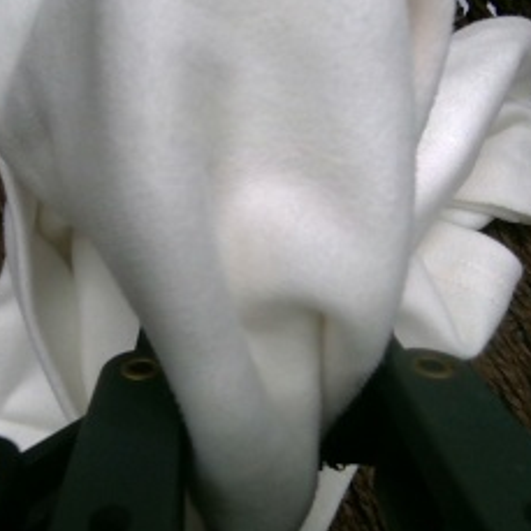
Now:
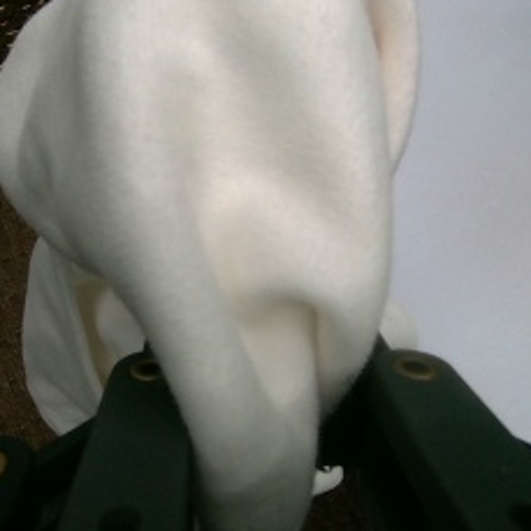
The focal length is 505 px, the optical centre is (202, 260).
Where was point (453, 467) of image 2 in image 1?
on the gripper
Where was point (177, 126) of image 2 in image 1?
moved
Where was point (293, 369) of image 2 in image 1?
moved
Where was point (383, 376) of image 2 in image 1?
on the gripper
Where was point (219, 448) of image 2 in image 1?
moved
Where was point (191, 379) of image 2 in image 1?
moved
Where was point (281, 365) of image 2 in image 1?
moved
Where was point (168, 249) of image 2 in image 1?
moved
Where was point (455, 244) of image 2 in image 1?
out of view
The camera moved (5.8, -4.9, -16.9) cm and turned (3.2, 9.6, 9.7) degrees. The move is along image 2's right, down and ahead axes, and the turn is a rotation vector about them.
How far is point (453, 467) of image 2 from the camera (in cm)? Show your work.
In image 1: it moves with the camera, so can't triangulate
Depth ≈ 5.6 cm
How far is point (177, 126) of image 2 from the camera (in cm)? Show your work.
In image 1: it moved, so can't triangulate
Depth ≈ 6.2 cm
